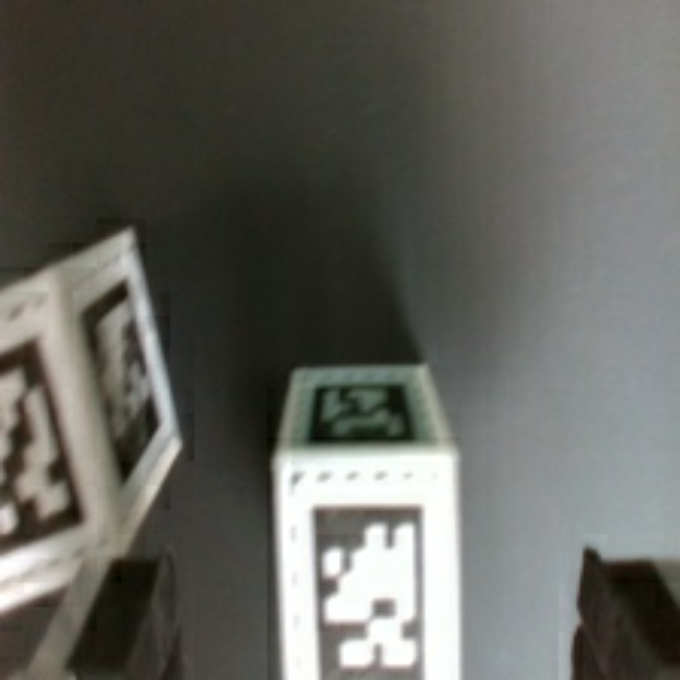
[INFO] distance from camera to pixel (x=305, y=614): 8.4 centimeters.
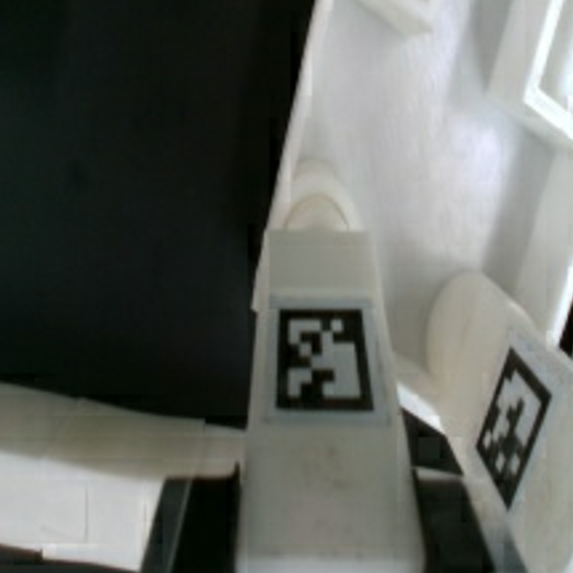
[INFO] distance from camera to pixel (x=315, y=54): 13.9 centimeters.
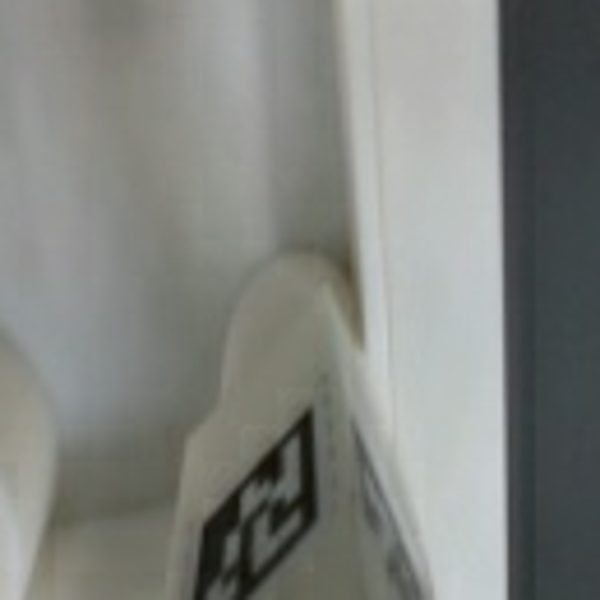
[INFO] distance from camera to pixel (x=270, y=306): 14.3 centimeters.
